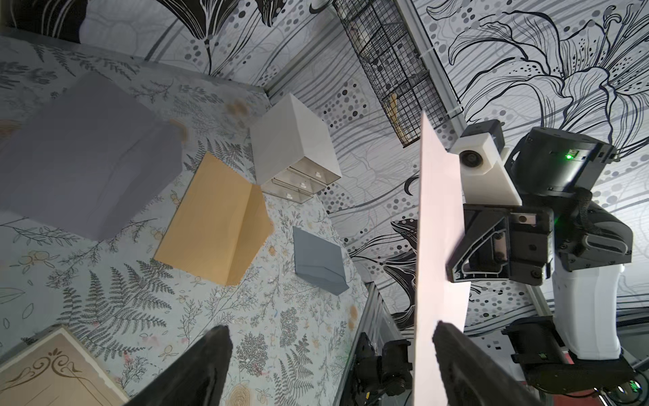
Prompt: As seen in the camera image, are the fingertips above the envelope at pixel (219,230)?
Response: no

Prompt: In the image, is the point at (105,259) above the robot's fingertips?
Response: yes

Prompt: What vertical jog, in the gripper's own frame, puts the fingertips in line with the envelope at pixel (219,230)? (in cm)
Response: 13.5 cm down

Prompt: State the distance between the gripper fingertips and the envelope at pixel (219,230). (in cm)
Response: roughly 36.7 cm

